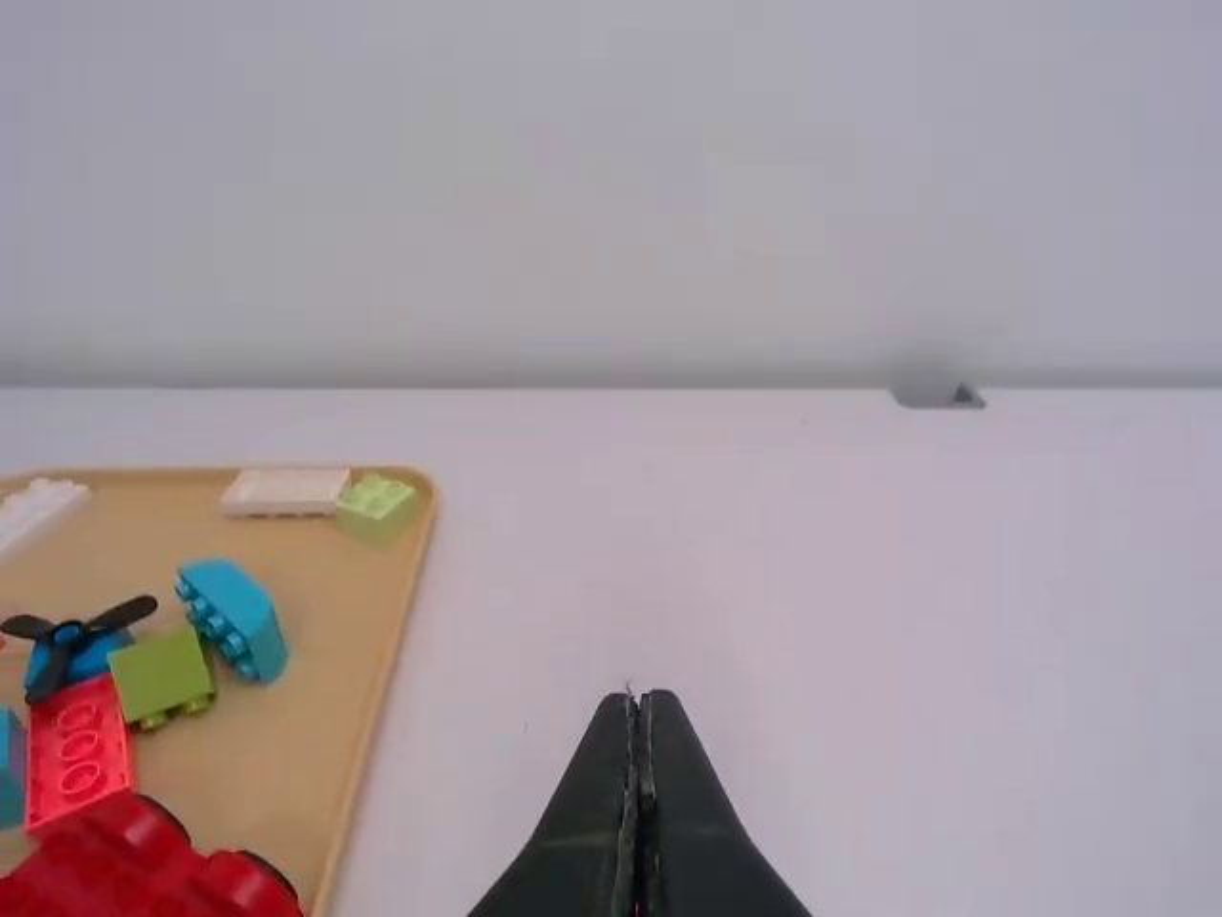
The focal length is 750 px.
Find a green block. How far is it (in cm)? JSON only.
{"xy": [163, 677], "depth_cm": 29.7}
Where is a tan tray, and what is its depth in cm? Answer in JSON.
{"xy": [260, 772], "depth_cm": 28.8}
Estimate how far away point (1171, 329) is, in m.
0.586
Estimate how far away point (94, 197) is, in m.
0.506
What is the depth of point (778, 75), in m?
0.479
